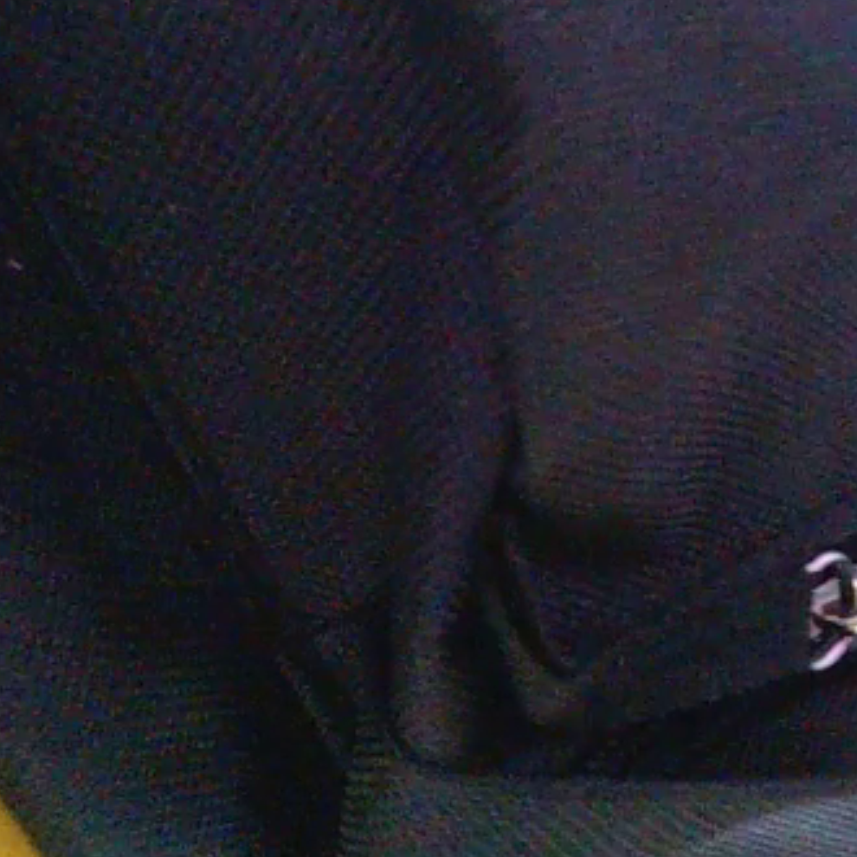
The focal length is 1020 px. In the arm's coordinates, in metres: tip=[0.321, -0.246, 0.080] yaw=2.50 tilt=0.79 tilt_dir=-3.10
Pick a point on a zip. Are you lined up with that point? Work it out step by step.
Zip: pixel (855, 608)
Where the gripper would land, going straight down: (536, 679)
Error right in the picture ≈ 0.033 m
Error up in the picture ≈ 0.004 m
Picture right, in the arm's axes = (cos(yaw), sin(yaw)) = (cos(2.50), sin(2.50)) = (-0.801, 0.598)
Picture up, in the arm's axes = (-sin(yaw), cos(yaw)) = (-0.598, -0.801)
Move = error right × picture right + error up × picture up = 0.033 × (-0.801, 0.598) + 0.004 × (-0.598, -0.801) = (-0.029, 0.017) m
Goal = tip + move = (0.321, -0.246) + (-0.029, 0.017) = (0.292, -0.229) m
Length of the move = √((-0.029)² + 0.017²) = 0.034 m
Lined up (within 0.02 m)? 0.034 ≥ 0.02, so no
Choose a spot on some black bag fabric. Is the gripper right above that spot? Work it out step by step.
Black bag fabric: pixel (354, 232)
Where the gripper would land, going straight down: (536, 679)
Error right in the picture ≈ -0.016 m
Error up in the picture ≈ 0.042 m
Picture right, in the arm's axes = (cos(yaw), sin(yaw)) = (cos(2.50), sin(2.50)) = (-0.801, 0.598)
Picture up, in the arm's axes = (-sin(yaw), cos(yaw)) = (-0.598, -0.801)
Move = error right × picture right + error up × picture up = -0.016 × (-0.801, 0.598) + 0.042 × (-0.598, -0.801) = (-0.012, -0.043) m
Goal = tip + move = (0.321, -0.246) + (-0.012, -0.043) = (0.309, -0.289) m
Length of the move = √((-0.012)² + (-0.043)²) = 0.045 m
Lined up (within 0.02 m)? 0.045 ≥ 0.02, so no
